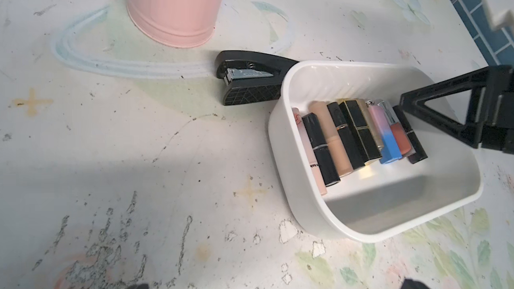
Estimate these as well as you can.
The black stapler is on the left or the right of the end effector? Left
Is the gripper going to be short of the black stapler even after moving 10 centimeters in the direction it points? Yes
